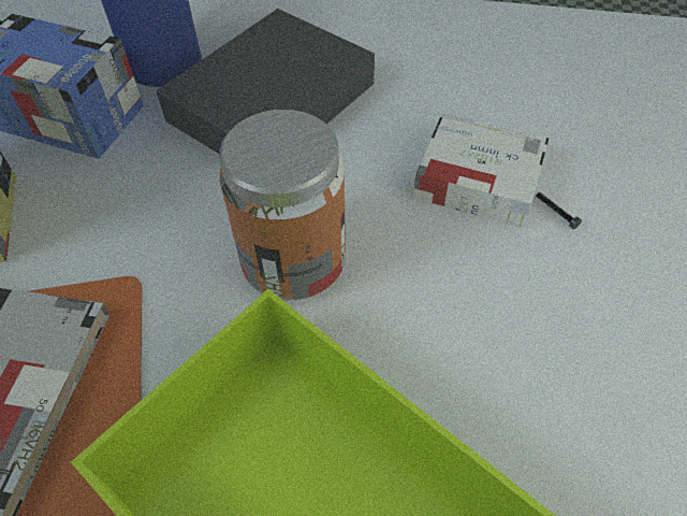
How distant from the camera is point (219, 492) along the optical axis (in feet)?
1.14

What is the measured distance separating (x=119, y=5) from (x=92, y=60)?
0.197ft

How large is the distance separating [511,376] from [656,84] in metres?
0.33

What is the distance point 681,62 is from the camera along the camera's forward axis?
0.57 m

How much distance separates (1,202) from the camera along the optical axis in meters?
0.46

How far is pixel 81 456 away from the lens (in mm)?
312

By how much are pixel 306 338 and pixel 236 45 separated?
0.30m

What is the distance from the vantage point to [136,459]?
1.157ft

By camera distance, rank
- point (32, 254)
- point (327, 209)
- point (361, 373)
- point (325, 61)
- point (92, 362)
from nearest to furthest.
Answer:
point (361, 373), point (327, 209), point (92, 362), point (32, 254), point (325, 61)

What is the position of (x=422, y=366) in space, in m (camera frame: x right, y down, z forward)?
(0.050, 0.069, 0.397)

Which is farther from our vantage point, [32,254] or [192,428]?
[32,254]

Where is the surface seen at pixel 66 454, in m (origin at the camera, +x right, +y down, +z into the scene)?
(-0.163, 0.115, 0.364)

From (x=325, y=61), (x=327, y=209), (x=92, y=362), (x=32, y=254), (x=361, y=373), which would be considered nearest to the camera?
(x=361, y=373)

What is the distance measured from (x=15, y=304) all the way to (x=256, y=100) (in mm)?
233

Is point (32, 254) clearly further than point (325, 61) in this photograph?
No

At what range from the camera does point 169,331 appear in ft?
1.36

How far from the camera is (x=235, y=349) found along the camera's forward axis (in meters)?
0.37

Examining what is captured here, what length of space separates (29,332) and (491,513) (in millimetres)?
301

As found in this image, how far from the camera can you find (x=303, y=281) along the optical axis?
405 millimetres

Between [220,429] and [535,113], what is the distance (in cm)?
37.0

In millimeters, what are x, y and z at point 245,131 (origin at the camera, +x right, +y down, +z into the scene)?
(-58, -74, 366)

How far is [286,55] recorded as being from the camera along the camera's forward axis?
53.5 cm
